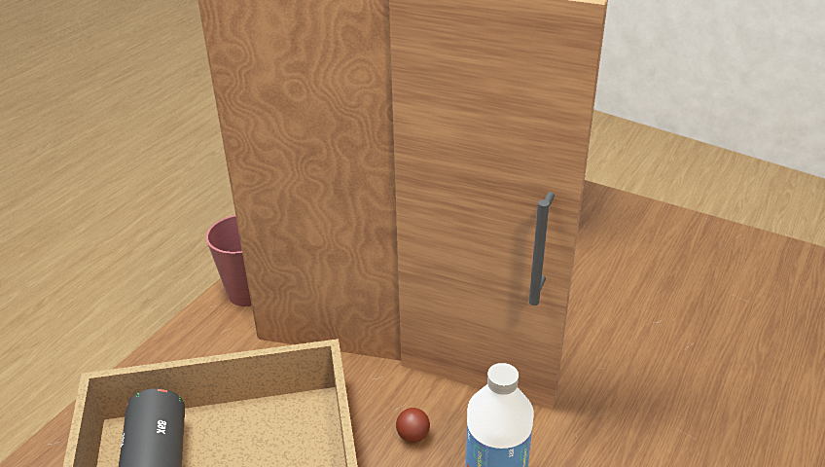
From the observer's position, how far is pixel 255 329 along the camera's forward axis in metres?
1.12

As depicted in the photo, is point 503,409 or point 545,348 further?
point 545,348

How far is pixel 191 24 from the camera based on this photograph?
429.5 centimetres

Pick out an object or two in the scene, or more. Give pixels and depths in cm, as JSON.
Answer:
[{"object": "ball", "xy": [412, 424], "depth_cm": 93.9}]

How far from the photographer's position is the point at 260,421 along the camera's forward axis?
98.7 centimetres

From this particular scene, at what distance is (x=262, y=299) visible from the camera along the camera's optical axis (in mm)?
1058

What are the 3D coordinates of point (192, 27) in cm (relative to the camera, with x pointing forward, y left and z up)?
(426.4, 114.3, 106.7)

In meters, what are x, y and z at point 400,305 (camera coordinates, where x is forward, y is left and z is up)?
(0.996, 0.015, -0.088)

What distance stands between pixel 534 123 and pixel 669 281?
510mm

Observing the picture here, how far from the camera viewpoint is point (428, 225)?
2.972ft

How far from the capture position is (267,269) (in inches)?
40.36

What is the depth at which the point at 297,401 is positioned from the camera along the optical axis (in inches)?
39.85

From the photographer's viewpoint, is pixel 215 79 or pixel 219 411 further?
pixel 219 411

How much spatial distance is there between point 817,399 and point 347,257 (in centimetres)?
59.9

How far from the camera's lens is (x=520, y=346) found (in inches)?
37.67

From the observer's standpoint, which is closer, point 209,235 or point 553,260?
point 553,260

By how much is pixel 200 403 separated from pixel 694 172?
249.7 centimetres

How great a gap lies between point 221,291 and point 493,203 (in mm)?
502
